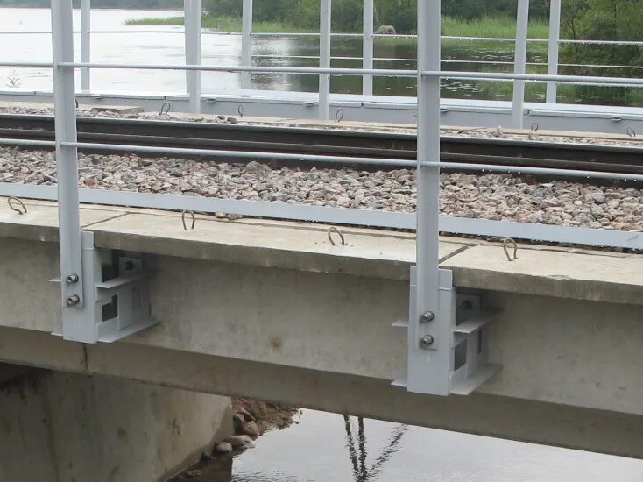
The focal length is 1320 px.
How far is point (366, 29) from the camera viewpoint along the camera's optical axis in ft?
52.0

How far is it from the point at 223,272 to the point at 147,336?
71 centimetres

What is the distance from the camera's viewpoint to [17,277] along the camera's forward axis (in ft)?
27.4

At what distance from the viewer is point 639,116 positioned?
14.2 meters

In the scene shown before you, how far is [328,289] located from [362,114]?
9.20 meters

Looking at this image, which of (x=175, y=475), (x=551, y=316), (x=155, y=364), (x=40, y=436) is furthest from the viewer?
(x=175, y=475)

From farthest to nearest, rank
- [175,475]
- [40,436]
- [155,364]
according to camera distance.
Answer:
1. [175,475]
2. [40,436]
3. [155,364]

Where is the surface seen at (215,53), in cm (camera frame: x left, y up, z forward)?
(385, 678, 4821)

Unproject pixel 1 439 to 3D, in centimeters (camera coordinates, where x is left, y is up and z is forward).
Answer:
(290, -180, 1172)

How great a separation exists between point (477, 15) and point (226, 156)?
7653 cm

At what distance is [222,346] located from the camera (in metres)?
7.77

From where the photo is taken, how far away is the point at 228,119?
38.1ft

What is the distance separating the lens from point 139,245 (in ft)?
24.3

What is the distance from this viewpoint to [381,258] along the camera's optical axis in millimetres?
6758

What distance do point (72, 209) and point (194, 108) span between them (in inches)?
315

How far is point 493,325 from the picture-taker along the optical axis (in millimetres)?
6948

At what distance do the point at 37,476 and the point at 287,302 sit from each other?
5.62 m

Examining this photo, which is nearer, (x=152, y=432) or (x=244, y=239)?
(x=244, y=239)

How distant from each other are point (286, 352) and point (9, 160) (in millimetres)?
3693

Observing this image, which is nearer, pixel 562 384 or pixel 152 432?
pixel 562 384

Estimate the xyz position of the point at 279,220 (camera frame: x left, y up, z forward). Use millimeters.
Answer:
(252, 121, 7795)

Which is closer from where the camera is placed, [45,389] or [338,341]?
[338,341]

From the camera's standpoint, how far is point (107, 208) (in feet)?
26.8
